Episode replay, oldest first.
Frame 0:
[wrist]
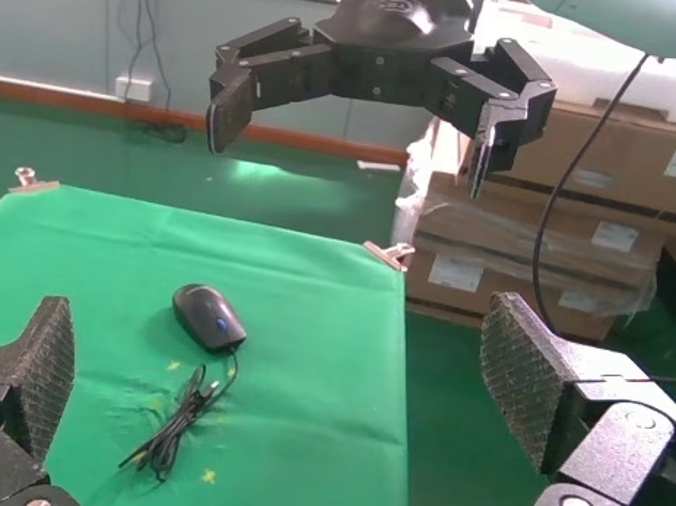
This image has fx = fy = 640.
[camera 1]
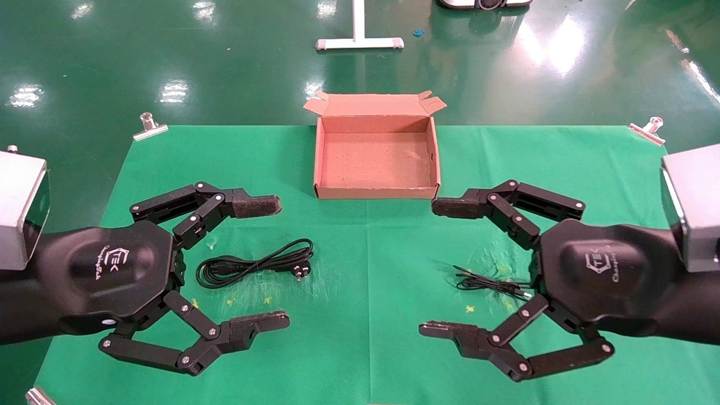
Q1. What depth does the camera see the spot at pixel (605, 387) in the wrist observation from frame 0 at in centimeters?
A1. 12.2 centimetres

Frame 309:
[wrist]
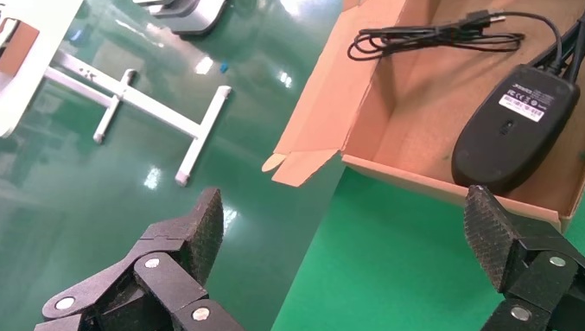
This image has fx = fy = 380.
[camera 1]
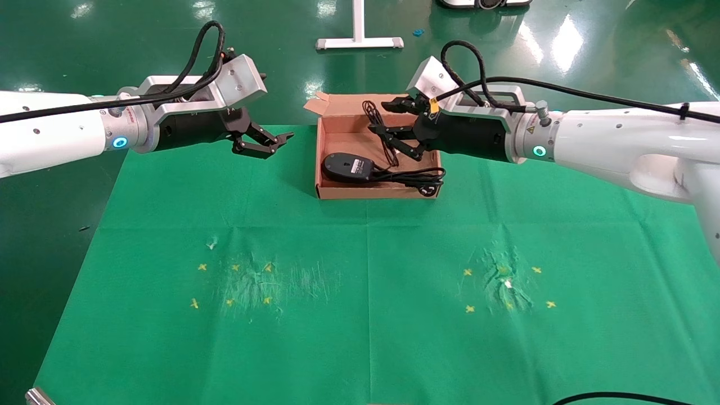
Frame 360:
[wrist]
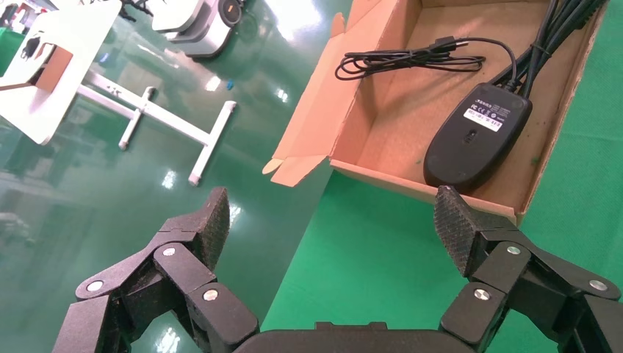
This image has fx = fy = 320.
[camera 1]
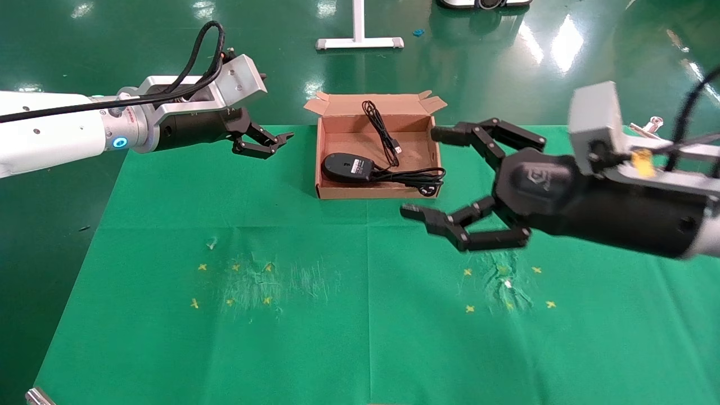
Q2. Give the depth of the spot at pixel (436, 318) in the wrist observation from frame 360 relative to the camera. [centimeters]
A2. 28.5 centimetres

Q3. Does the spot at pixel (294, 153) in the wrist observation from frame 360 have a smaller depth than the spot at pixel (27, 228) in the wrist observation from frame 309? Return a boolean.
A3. true

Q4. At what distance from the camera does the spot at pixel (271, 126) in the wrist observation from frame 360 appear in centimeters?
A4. 161.7 centimetres

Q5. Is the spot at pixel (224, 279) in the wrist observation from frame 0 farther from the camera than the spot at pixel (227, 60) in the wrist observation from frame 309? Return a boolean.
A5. false

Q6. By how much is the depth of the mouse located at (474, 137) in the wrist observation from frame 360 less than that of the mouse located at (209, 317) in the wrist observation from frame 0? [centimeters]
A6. 41.9 centimetres

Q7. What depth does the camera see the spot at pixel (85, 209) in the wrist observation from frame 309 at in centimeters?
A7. 225.2 centimetres

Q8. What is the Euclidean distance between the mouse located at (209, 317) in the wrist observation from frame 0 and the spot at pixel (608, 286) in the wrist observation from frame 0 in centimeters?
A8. 157.6 centimetres

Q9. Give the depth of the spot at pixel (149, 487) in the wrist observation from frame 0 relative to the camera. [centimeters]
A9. 50.7 centimetres

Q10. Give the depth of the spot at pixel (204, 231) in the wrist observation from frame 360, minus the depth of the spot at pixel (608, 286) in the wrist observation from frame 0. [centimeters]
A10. -184.9 centimetres

